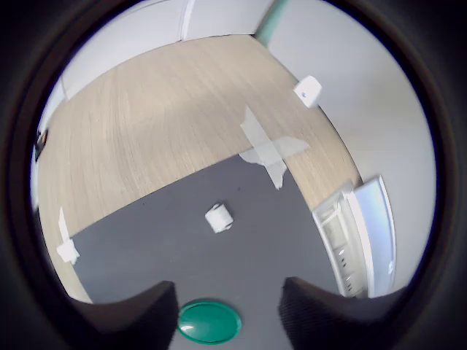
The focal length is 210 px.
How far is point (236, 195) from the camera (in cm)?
26.1
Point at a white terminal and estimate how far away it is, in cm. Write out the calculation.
Pixel: (220, 216)
Edges: (212, 207), (226, 229)
Span in the image = sqrt((226 - 212)^2 + (229 - 207)^2) = 26 px
Actual span ≈ 3.1 cm
Distance from the camera = focal length * actual span / span in the image = 210 * 3.1 / 26 = 25.0 cm
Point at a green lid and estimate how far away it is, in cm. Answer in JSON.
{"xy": [209, 322], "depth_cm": 19.7}
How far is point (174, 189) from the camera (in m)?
0.246
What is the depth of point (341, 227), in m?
0.296
